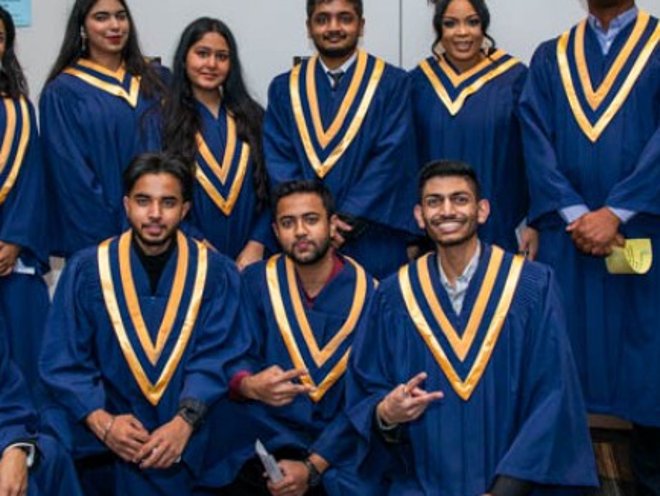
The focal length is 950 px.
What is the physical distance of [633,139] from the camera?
3.36 meters

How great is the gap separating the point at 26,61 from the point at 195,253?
2.51m

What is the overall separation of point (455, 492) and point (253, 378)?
2.58 ft

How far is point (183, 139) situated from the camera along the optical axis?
3.72 metres

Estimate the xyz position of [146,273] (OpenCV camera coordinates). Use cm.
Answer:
(-62, 8, 320)

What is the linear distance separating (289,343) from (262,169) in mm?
834

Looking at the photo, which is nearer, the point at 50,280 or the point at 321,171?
the point at 321,171

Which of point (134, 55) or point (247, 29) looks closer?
point (134, 55)

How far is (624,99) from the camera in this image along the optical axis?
3361 millimetres

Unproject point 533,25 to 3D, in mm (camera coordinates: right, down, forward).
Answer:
(1020, -1119, 4713)

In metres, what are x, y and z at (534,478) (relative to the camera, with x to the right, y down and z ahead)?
(0.56, 0.63, 2.67)

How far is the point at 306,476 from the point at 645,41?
194cm

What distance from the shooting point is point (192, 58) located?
12.3ft

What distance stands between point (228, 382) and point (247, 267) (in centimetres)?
51

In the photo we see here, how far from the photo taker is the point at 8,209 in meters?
3.60

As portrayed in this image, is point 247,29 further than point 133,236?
Yes

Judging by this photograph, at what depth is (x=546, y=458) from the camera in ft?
8.81

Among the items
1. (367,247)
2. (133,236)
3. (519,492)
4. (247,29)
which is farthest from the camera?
(247,29)

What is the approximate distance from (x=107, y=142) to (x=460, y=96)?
143cm

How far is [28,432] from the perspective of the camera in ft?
9.41

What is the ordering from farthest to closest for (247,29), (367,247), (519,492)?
1. (247,29)
2. (367,247)
3. (519,492)

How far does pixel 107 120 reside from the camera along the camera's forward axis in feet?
12.2

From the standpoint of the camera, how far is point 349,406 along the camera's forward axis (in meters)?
2.95
